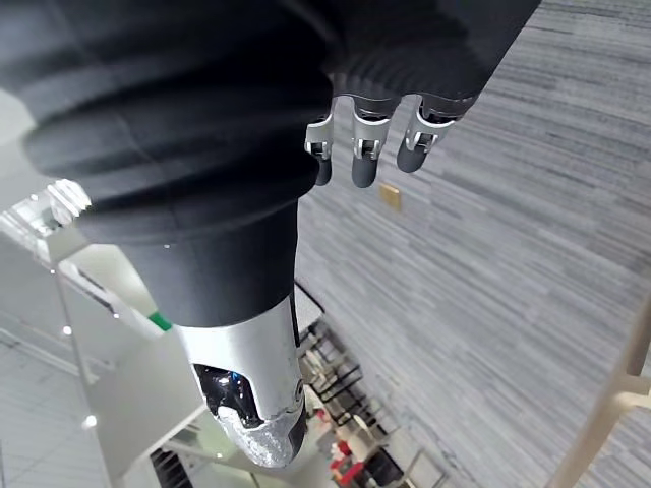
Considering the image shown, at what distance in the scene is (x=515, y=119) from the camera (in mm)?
716

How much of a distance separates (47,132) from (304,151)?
0.157ft

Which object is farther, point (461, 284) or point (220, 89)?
point (461, 284)

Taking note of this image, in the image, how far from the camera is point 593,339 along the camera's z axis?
91.6cm

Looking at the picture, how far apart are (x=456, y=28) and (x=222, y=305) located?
0.312 ft

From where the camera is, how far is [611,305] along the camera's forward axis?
809mm

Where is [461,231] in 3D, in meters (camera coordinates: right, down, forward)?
(0.492, -0.083, 1.058)

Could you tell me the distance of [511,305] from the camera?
1099mm

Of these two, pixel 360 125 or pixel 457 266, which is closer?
pixel 360 125

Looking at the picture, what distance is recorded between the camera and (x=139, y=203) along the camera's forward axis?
0.06m

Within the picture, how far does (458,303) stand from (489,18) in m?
1.41

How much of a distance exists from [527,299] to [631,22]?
0.78m

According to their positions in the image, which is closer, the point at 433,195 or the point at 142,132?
the point at 142,132

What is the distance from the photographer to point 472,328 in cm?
137.7

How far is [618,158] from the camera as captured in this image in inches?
23.96

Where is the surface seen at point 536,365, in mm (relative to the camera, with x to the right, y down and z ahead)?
(854, 433, 1198)

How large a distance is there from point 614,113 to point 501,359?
109.5 cm

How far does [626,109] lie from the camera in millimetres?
555

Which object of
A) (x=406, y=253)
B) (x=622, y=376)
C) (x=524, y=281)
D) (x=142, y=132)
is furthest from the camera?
(x=406, y=253)

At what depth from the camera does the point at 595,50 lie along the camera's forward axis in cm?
53.9

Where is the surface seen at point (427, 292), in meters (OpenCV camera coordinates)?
(0.524, 0.179, 1.472)

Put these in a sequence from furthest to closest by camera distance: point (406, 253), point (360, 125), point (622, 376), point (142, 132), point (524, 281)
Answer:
point (406, 253) > point (524, 281) > point (622, 376) > point (360, 125) > point (142, 132)

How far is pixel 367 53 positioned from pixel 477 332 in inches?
59.96
